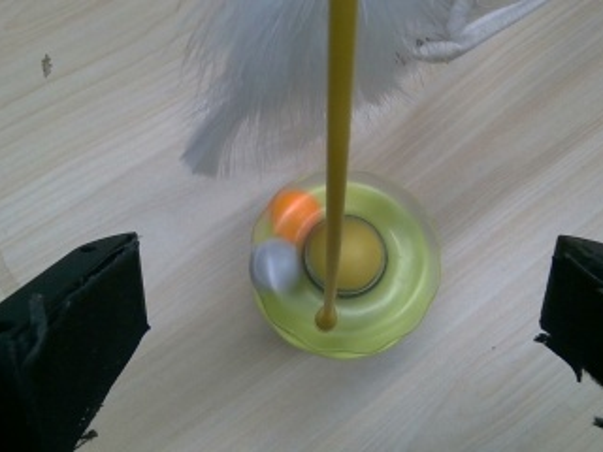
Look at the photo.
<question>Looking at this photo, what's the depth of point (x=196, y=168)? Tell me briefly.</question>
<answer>The depth is 9.6 inches.</answer>
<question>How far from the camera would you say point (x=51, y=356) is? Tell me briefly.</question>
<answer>2.4 inches or so.</answer>
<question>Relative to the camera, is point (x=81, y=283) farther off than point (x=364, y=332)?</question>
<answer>Nope</answer>
